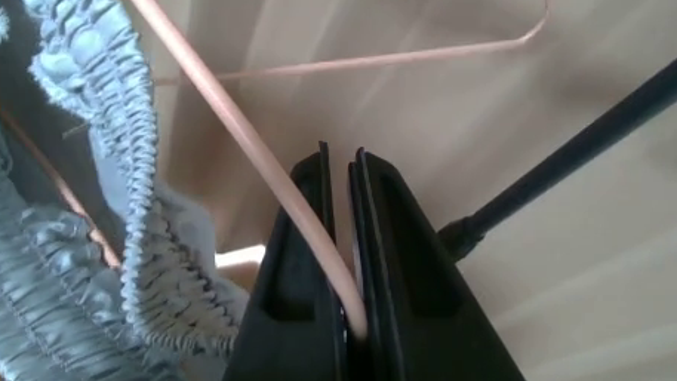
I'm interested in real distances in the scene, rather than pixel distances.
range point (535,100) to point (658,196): 0.24 meters.
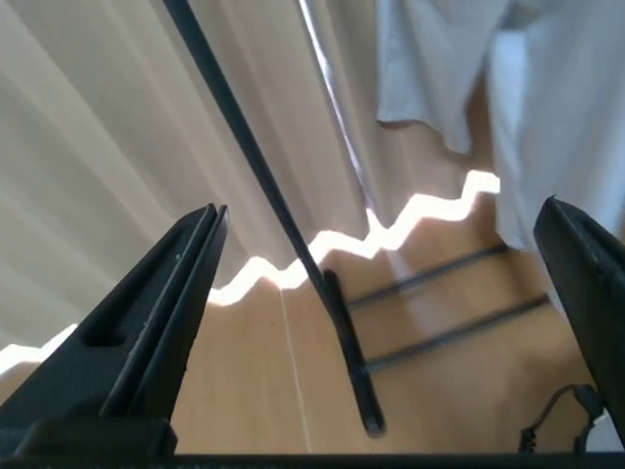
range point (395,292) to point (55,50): 0.71 meters.
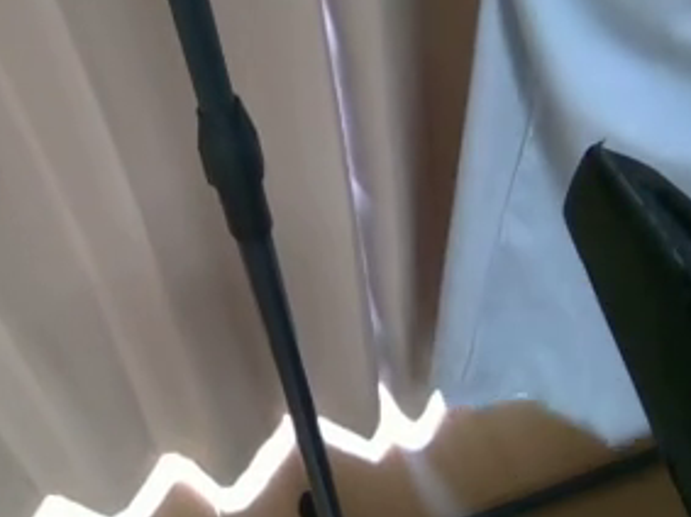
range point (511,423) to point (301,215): 0.54 meters.
